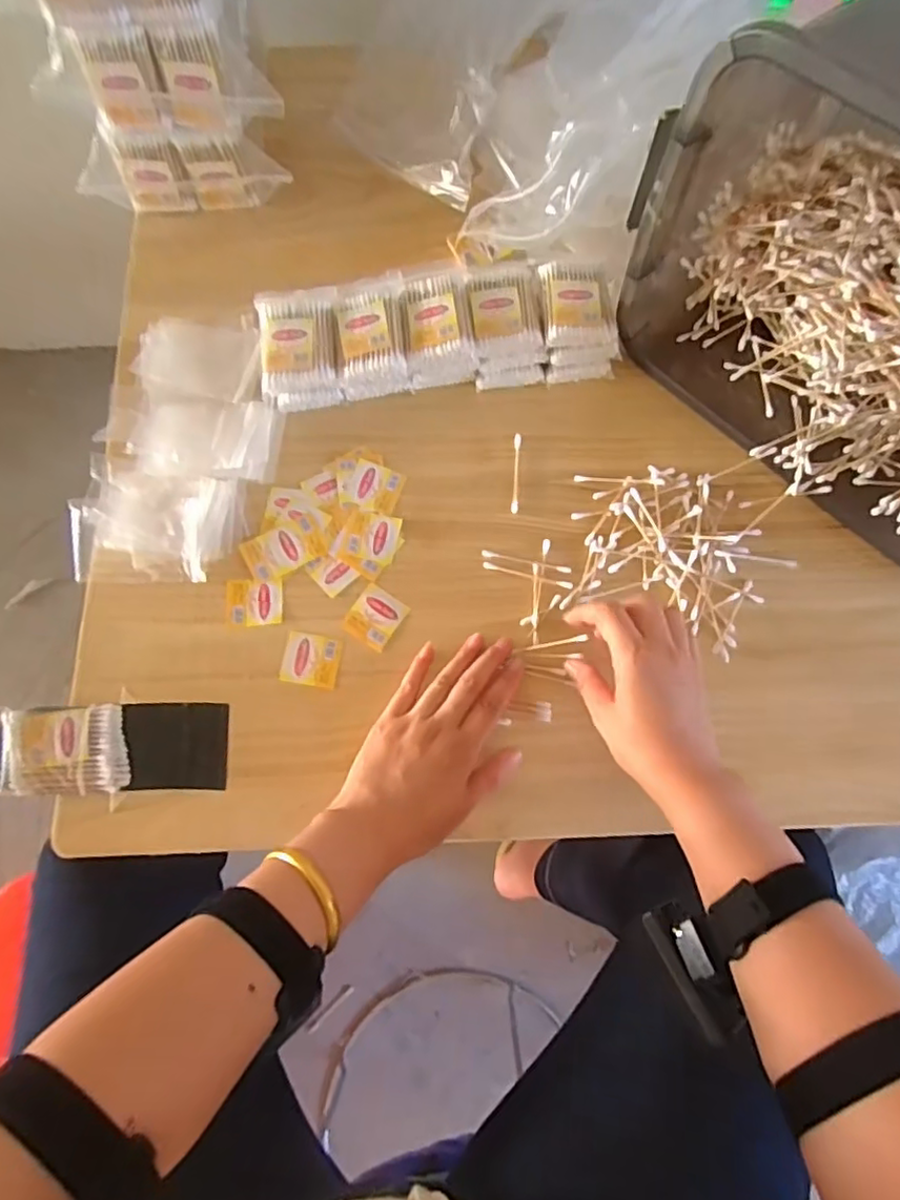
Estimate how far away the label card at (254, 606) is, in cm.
51.9
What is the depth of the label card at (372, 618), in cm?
51.3
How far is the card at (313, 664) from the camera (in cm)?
50.7
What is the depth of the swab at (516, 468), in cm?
54.9
